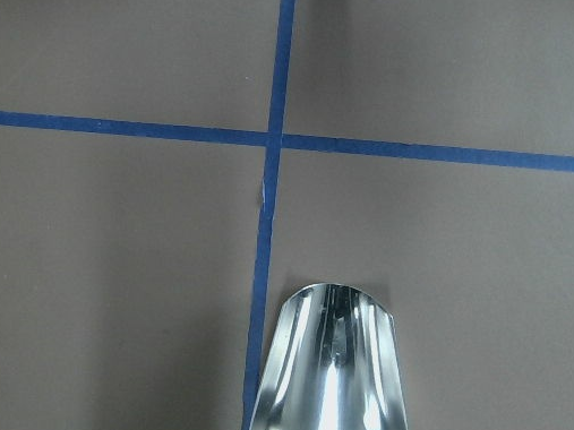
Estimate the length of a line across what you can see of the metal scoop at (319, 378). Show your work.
Real size ≈ 8.9 cm
Endpoints: (262, 378), (400, 378)
Size in the image = 400 − 262 = 138 px
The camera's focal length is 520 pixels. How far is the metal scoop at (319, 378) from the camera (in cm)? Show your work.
Depth = focal length × real size / size in the image = 520 × 8.9 / 138 = 33.5 cm
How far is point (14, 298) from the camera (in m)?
0.37
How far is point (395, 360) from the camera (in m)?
0.34
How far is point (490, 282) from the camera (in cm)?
34.7
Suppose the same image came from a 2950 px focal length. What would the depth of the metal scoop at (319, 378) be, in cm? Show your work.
Depth = focal length × real size / size in the image = 2950 × 8.9 / 138 = 190.3 cm
